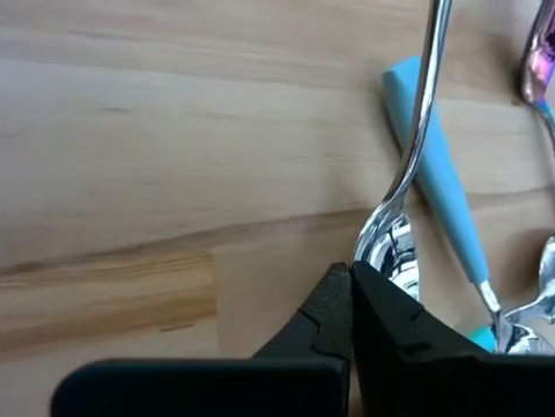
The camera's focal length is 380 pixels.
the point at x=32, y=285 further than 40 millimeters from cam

Yes.

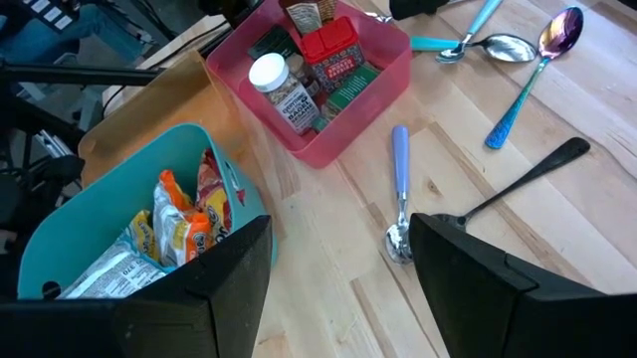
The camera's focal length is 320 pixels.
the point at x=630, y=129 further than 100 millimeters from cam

Yes.

